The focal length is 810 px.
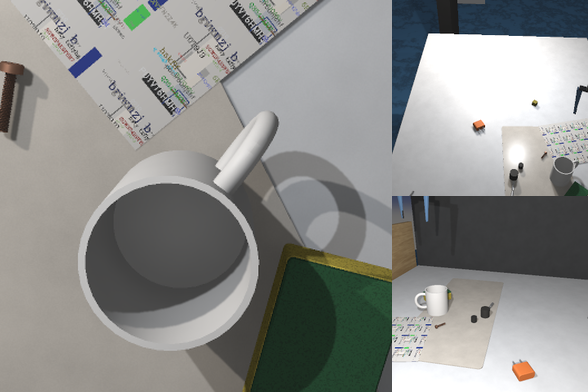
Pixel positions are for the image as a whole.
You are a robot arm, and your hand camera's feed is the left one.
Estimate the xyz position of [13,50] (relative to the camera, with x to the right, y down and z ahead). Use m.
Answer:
(-0.089, -0.071, 0.398)

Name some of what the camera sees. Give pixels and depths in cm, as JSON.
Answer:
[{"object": "sponge", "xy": [321, 350], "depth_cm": 38.1}, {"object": "bolt", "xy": [8, 92], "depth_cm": 39.3}, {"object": "mug", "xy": [176, 245], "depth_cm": 40.7}]

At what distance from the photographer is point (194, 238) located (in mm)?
406

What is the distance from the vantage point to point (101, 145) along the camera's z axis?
404mm

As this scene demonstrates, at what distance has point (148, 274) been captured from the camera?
411 millimetres

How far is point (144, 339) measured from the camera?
1.094ft

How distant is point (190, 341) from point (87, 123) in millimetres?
130

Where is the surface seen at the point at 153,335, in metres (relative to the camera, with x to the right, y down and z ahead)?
(-0.018, 0.059, 0.339)

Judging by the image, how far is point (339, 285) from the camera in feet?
1.232

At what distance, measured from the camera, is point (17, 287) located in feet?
1.374

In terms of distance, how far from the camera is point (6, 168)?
40.8cm

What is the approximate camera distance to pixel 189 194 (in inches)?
15.84
